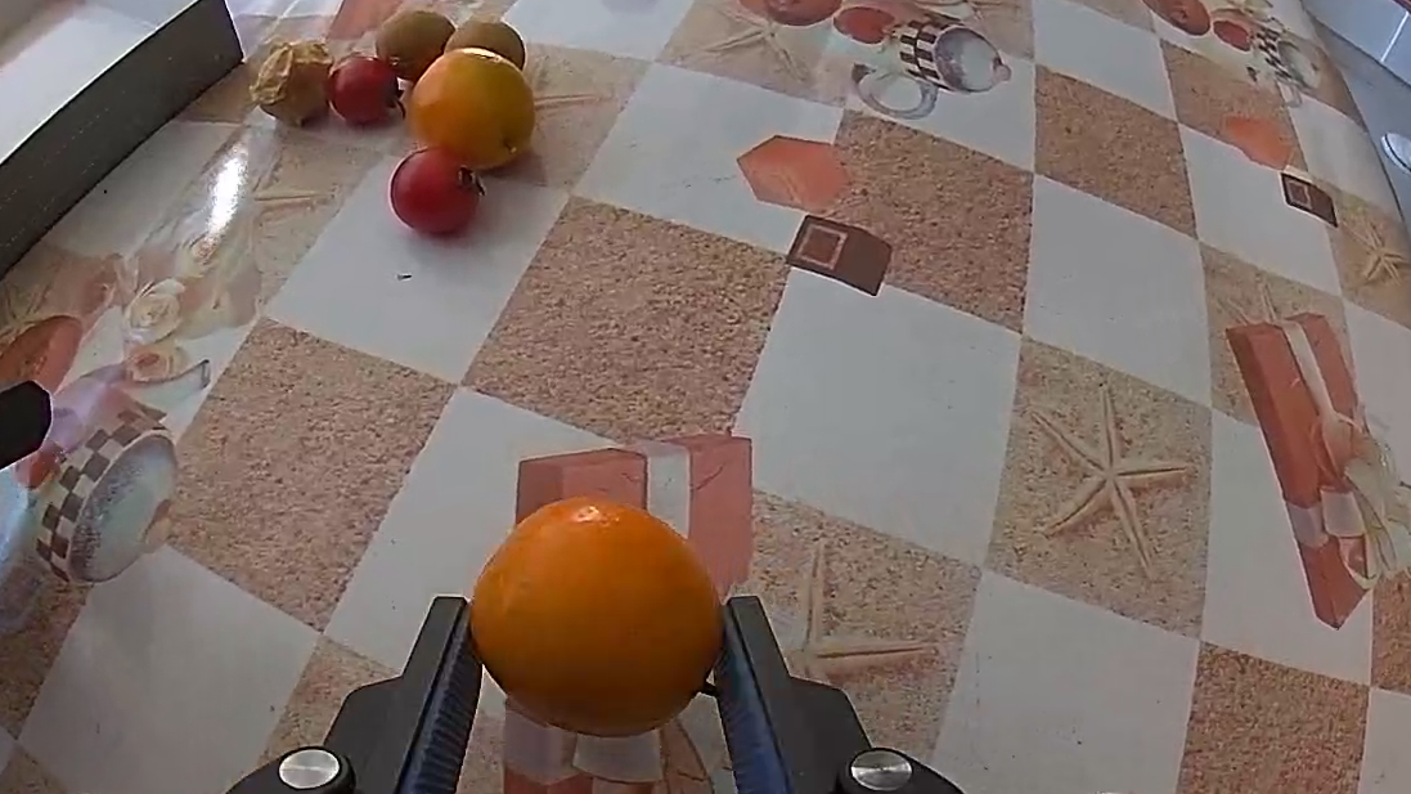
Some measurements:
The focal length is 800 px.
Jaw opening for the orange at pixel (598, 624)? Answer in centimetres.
around 3 cm
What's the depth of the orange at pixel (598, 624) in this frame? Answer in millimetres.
around 98 mm
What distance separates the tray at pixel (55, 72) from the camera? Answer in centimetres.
around 28 cm
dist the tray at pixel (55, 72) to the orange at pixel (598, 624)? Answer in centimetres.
around 36 cm
